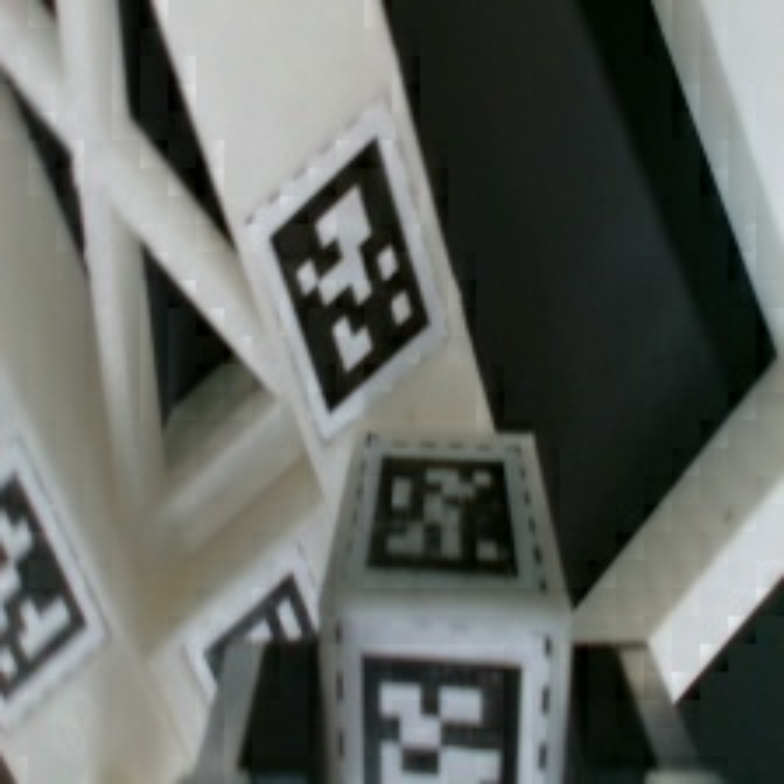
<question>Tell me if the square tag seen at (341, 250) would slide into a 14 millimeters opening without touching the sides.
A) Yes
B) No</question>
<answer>B</answer>
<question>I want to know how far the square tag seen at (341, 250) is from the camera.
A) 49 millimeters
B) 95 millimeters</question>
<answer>B</answer>
